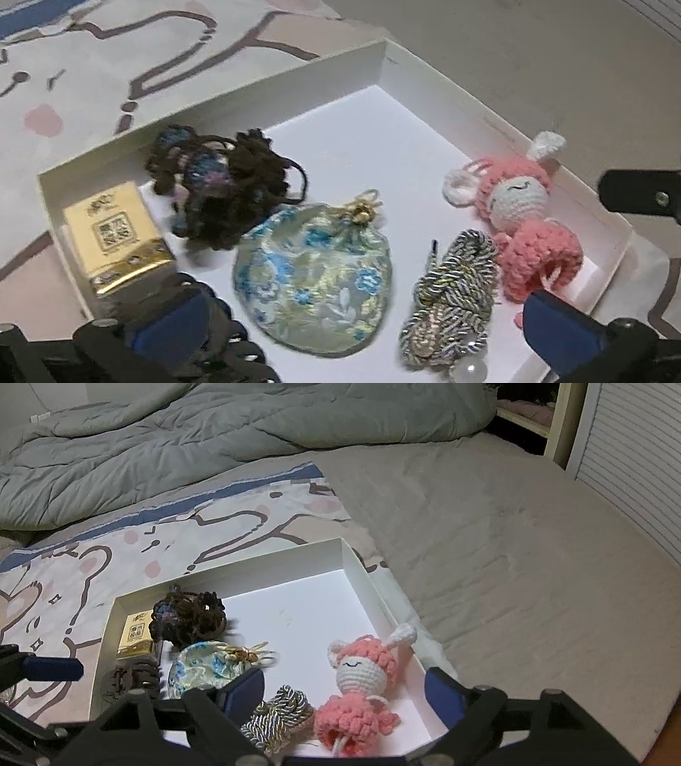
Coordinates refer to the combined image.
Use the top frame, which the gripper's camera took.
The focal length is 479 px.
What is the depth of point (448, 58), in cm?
54.7
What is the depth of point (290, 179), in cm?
34.2
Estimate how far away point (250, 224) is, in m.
0.281
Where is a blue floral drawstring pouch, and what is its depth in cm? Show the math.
Position in the image: (317, 279)
Opposite edges: (236, 297), (392, 266)
Size in pixels = √((392 − 236)² + (297 − 266)²) = 159 px
Physical size ≈ 9.1 cm
Depth = focal length × physical size ÷ size in pixels = 479 × 9.1 ÷ 159 = 27.4 cm
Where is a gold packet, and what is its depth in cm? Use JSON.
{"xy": [116, 237], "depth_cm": 25.0}
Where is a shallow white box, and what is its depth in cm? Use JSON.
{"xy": [435, 83], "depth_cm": 39.9}
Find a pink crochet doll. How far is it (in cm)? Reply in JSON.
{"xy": [527, 214], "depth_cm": 31.2}
